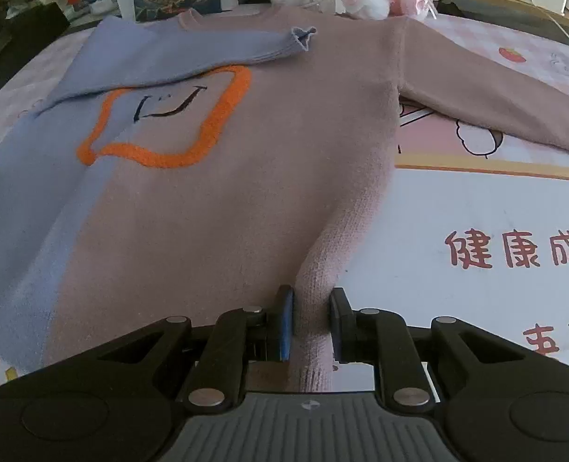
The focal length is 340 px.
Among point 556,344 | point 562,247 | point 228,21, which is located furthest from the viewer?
point 228,21

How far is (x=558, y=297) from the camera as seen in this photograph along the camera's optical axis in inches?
6.03

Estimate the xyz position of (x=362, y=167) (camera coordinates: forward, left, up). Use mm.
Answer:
(205, -47, 39)

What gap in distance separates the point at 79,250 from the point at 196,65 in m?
0.20

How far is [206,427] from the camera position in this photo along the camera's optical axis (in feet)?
0.17

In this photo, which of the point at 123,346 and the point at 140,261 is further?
the point at 140,261

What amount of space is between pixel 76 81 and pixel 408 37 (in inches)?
14.12

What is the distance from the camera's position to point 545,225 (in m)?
0.18

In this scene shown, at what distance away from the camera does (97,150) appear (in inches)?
9.67

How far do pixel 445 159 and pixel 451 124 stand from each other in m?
0.04

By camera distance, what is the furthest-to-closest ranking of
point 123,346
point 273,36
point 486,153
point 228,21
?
point 228,21
point 273,36
point 486,153
point 123,346

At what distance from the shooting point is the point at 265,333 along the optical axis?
3.62 inches

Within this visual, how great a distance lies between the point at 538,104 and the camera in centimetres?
24.4

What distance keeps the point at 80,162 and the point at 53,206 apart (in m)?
0.04

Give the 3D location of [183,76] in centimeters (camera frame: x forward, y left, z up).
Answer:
(28.7, 9.4, 13.9)

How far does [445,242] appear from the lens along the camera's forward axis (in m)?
0.18

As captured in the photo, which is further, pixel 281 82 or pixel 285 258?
pixel 281 82

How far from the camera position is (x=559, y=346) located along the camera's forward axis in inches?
5.41

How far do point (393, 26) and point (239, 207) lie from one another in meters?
0.27

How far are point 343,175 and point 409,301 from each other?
0.273 ft

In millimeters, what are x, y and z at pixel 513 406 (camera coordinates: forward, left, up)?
(47, -40, -32)

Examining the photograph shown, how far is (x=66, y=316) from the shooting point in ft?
0.52

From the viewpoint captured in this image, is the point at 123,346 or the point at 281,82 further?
the point at 281,82
